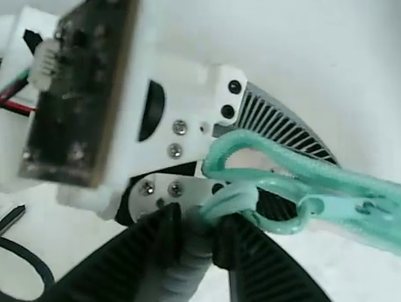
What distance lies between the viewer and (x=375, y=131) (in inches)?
15.07

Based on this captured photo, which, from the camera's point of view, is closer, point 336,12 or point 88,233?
point 88,233

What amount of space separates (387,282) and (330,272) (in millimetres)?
57

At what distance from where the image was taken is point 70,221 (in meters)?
0.307

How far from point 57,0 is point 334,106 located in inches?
10.56

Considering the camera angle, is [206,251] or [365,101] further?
[365,101]

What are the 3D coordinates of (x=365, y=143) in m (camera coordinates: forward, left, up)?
(0.378, -0.159, 0.008)

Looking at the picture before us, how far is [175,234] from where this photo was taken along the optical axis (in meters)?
0.128

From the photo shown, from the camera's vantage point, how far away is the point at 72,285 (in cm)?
9.4

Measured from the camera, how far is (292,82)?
1.227 feet

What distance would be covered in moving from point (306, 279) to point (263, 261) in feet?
0.040

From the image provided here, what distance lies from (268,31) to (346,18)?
0.290 ft

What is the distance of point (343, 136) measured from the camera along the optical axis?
0.374 meters

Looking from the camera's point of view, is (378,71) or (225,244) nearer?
(225,244)

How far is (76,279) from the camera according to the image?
9.6 cm

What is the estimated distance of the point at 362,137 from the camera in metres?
0.378

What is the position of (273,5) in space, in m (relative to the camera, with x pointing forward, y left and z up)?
(0.387, -0.072, 0.142)
